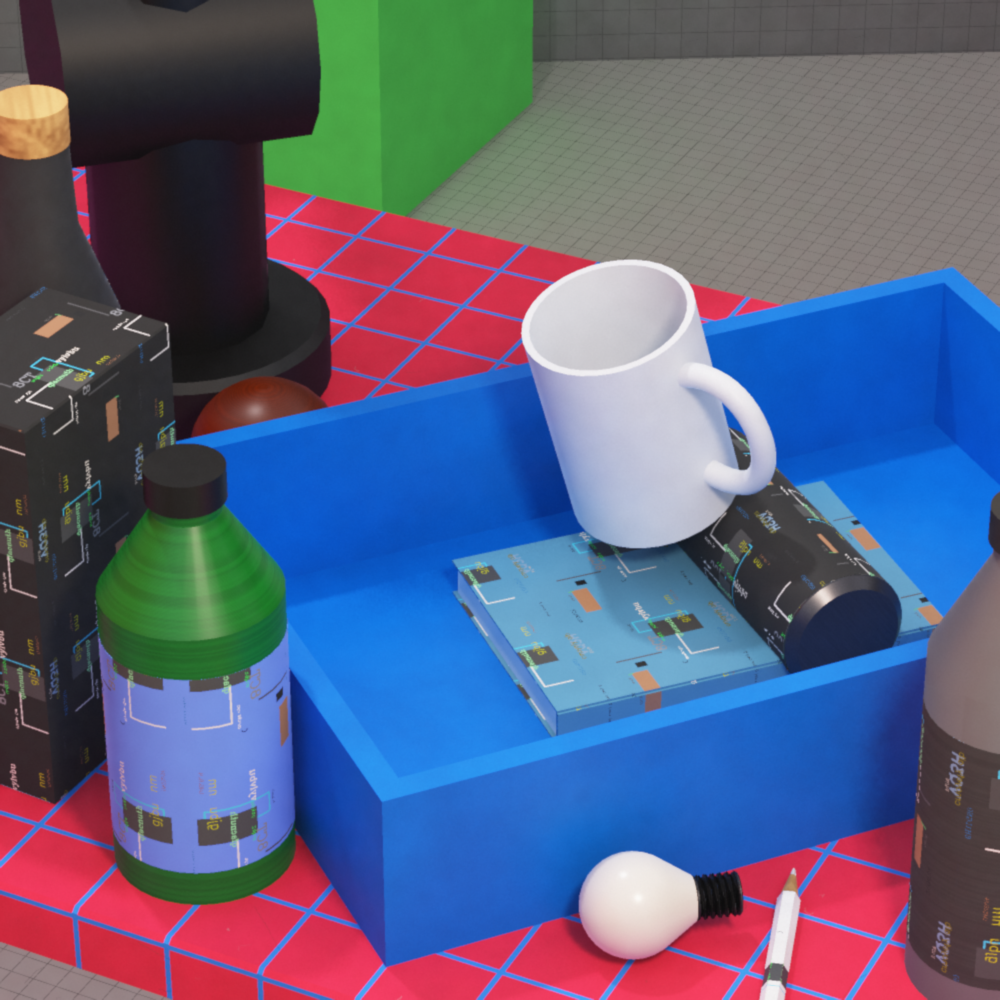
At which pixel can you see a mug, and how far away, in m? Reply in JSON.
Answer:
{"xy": [644, 412], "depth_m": 1.438}

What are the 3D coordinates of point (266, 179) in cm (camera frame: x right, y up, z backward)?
(-23.5, 32.3, -368.1)

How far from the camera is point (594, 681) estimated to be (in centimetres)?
144.3

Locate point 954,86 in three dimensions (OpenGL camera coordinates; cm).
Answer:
(49.1, 44.7, -394.5)

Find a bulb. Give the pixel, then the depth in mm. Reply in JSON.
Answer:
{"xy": [650, 903], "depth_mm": 1306}

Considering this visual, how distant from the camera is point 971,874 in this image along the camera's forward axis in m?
1.27

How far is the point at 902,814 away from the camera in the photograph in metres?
1.40

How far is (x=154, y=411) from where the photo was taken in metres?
1.39

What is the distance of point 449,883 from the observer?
1318 mm

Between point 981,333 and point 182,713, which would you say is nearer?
point 182,713

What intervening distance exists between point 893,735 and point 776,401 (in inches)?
10.33

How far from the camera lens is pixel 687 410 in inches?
57.05

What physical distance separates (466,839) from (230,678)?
0.10 metres

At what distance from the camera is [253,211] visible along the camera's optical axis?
5.309 ft

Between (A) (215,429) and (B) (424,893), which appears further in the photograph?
(A) (215,429)

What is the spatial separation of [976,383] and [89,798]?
44.4 cm

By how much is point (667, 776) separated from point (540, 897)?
0.212 feet

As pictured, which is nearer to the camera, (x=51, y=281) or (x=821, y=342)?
(x=51, y=281)

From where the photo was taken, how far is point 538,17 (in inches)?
156.31
